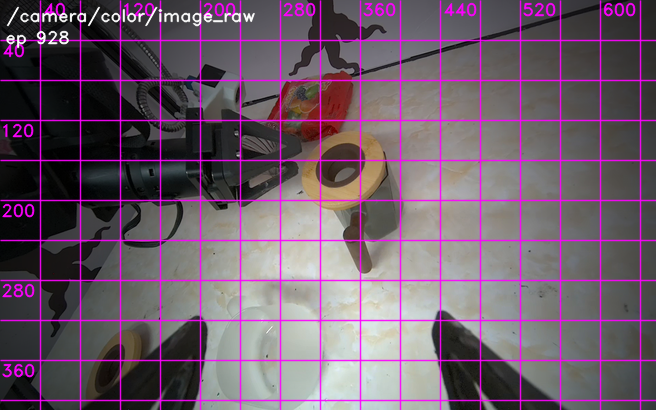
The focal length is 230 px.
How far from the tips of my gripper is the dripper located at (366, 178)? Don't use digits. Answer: seventeen centimetres
